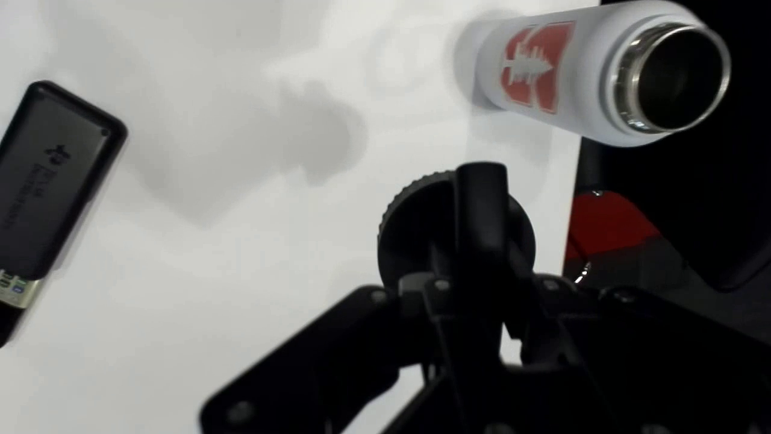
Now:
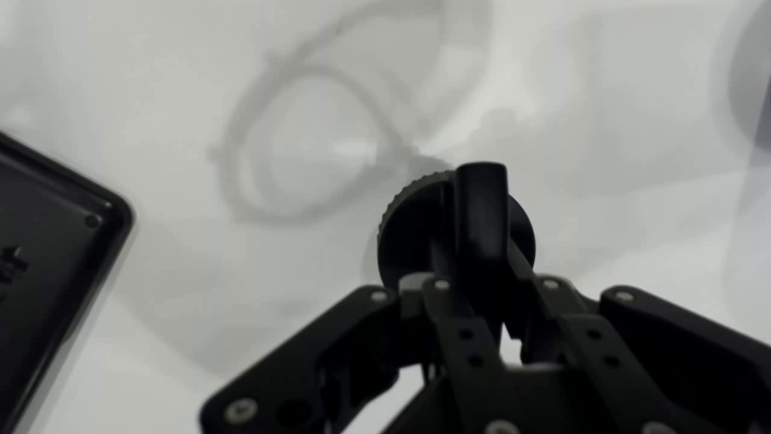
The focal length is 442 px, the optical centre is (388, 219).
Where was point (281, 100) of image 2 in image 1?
[208, 69]
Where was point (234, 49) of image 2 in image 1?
[181, 41]
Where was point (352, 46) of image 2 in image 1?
[246, 40]
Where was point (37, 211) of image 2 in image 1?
[75, 126]
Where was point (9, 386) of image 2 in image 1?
[58, 226]
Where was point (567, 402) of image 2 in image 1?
on the gripper
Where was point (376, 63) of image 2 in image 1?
[260, 50]
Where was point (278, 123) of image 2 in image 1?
[207, 81]
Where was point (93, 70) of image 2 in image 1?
[104, 50]
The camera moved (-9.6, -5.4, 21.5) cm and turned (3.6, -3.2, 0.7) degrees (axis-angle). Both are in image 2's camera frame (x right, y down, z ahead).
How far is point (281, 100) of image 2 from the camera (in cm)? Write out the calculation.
In image 1: (208, 69)
Lens distortion: small
Corrected for the turn = (208, 69) rotated by (-3.6, 3.2, -0.7) degrees = (238, 104)
Parallax in x = 238 - 281 = -43 px
Pixels from centre = 238 - 388 = -150 px
Depth = (focal length * move right - pixels from centre * move ahead) / parallax = (442 * (-9.6) - (-150) * 21.5) / (-43) = (-4243.2 - (-3225)) / (-43) = -1018.2 / (-43) = 23.7 cm
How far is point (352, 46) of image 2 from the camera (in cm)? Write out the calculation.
In image 1: (246, 40)
Lens distortion: small
Corrected for the turn = (246, 40) rotated by (-3.6, 3.2, -0.7) degrees = (274, 76)
Parallax in x = 274 - 352 = -78 px
Pixels from centre = 274 - 388 = -114 px
Depth = (focal length * move right - pixels from centre * move ahead) / parallax = (442 * (-9.6) - (-114) * 21.5) / (-78) = (-4243.2 - (-2451)) / (-78) = -1792.2 / (-78) = 23.0 cm
